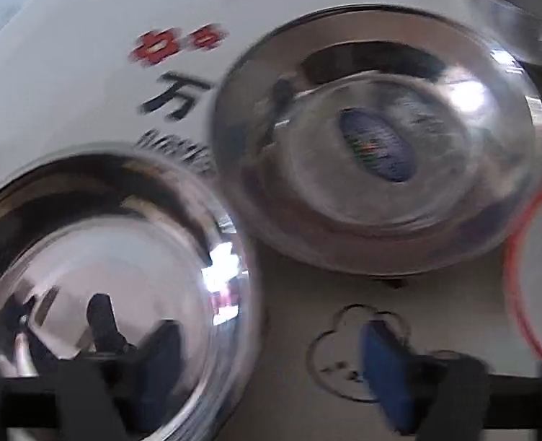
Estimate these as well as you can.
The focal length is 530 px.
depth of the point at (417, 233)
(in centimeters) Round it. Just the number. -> 23
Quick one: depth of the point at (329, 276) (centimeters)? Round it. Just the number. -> 23
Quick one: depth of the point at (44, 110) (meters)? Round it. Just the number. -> 0.31
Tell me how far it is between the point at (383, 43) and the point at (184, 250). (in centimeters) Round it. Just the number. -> 15
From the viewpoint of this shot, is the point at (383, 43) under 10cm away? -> no
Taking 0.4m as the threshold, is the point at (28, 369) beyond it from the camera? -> no
